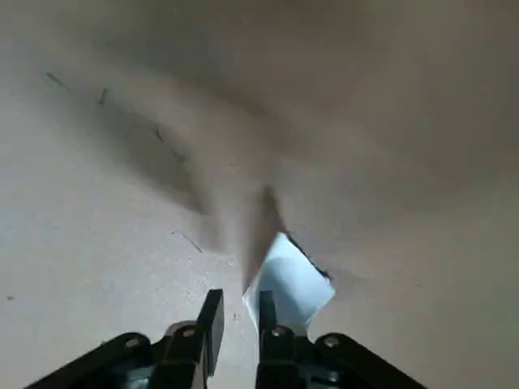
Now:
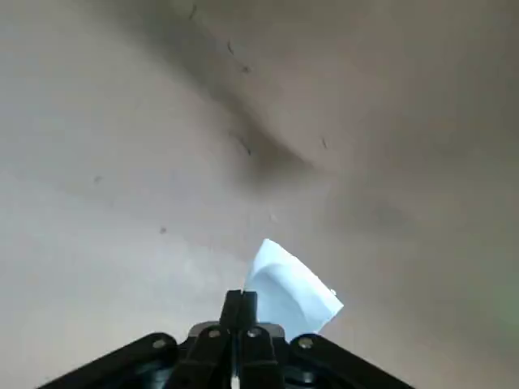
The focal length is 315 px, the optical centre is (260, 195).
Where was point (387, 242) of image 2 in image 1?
[383, 329]
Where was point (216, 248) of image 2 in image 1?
hidden
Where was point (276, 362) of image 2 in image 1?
on the gripper
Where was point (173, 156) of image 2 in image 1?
[105, 264]
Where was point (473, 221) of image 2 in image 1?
[488, 296]
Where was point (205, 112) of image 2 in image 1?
[139, 212]
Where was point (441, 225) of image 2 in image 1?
[448, 304]
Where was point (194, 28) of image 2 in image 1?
[109, 117]
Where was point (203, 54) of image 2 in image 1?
[126, 146]
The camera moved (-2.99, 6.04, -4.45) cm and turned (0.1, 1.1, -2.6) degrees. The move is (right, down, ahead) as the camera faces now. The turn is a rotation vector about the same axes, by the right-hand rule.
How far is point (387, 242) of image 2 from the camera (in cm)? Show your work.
In image 1: (383, 329)
Lens distortion: small
With the camera's turn undone = (383, 329) rotated by (-0.1, -1.1, 2.6) degrees = (370, 334)
Shift in y = 334 - 242 = 92 px
Pixels from centre = 334 - 195 = 139 px
Depth = (focal length * move down - pixels from centre * move ahead) / shift = (315 * 6.04 - 139 * (-4.45)) / 92 = (1902.6 - (-618.55)) / 92 = 2521.15 / 92 = 27.4 cm
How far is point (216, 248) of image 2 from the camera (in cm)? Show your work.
In image 1: hidden, so can't triangulate
Estimated depth ~ 24.4 cm
